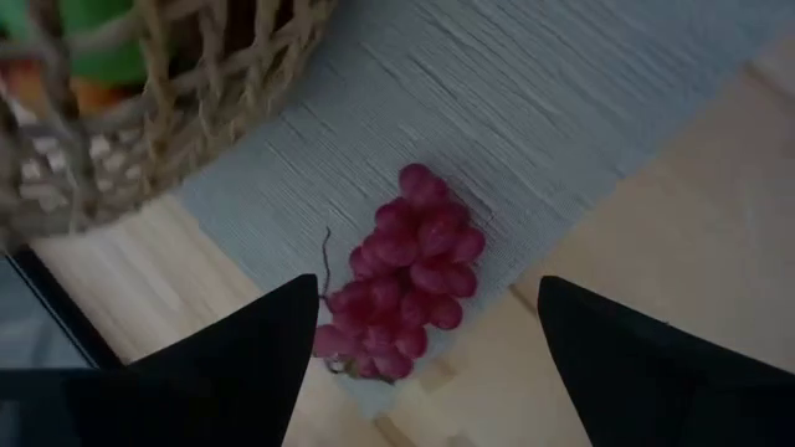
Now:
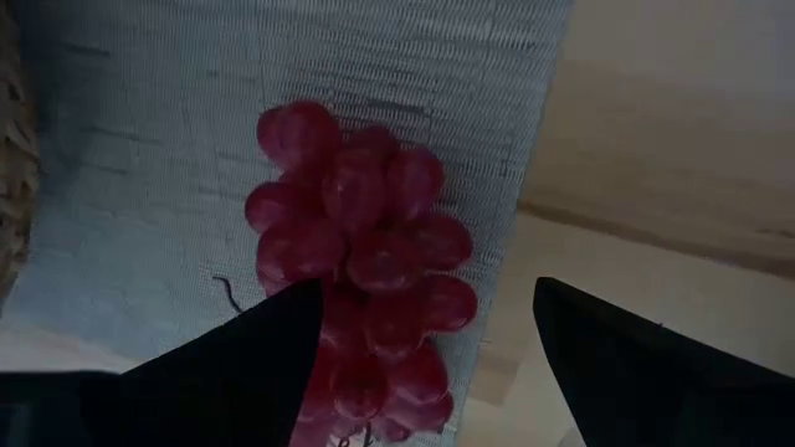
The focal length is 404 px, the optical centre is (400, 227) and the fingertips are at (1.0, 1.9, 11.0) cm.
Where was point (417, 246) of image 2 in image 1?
[450, 277]
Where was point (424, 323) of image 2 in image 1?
[431, 316]
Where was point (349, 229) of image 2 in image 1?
[424, 251]
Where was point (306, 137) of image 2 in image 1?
[431, 196]
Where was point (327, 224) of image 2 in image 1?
[418, 242]
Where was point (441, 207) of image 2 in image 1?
[471, 265]
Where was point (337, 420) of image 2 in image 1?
[355, 339]
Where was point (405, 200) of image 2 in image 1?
[458, 252]
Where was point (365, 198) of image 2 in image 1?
[441, 242]
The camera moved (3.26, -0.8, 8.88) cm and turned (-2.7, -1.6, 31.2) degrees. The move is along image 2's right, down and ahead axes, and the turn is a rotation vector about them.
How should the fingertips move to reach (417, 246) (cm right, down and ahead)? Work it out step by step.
In image 1: (450, 277)
Lens distortion: small
Without the rotation = (450, 277) rotated by (2.7, 1.6, -31.2) degrees = (474, 223)
Parallax in x = 474 - 417 = 57 px
Pixels from centre = 474 - 400 = 74 px
Depth = (focal length * move right - pixels from centre * move ahead) / parallax = (404 * 3.26 - 74 * 8.88) / 57 = (1317.04 - 657.12) / 57 = 659.92 / 57 = 11.6 cm
Right of the camera = (x - centre x) * depth / focal length = (417 - 400) * 11.6 / 404 = 0.5 cm
Down from the camera = (y - centre y) * depth / focal length = (246 - 227) * 11.6 / 404 = 0.5 cm
From the fingertips = (right, down, depth) - fingertips = (0.5, 0.5, 11.6) - (1.0, 1.9, 11.0) = (-0.5, -1.4, 0.6) cm
Between the fingers? maybe
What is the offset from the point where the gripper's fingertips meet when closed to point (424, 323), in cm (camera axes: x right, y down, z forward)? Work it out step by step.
In image 1: (431, 316)
Lens distortion: small
Without the rotation = (431, 316) rotated by (2.7, 1.6, -31.2) degrees = (478, 266)
Parallax in y = 266 - 323 = -57 px
Pixels from centre = 266 - 227 = 39 px
Depth = (focal length * move down - pixels from centre * move ahead) / parallax = (404 * (-0.8) - 39 * 8.88) / (-57) = (-323.2 - 346.32) / (-57) = -669.52 / (-57) = 11.7 cm
Right of the camera = (x - centre x) * depth / focal length = (424 - 400) * 11.7 / 404 = 0.7 cm
Down from the camera = (y - centre y) * depth / focal length = (323 - 227) * 11.7 / 404 = 2.8 cm
From the fingertips = (right, down, depth) - fingertips = (0.7, 2.8, 11.7) - (1.0, 1.9, 11.0) = (-0.3, 0.9, 0.7) cm
Between the fingers? maybe
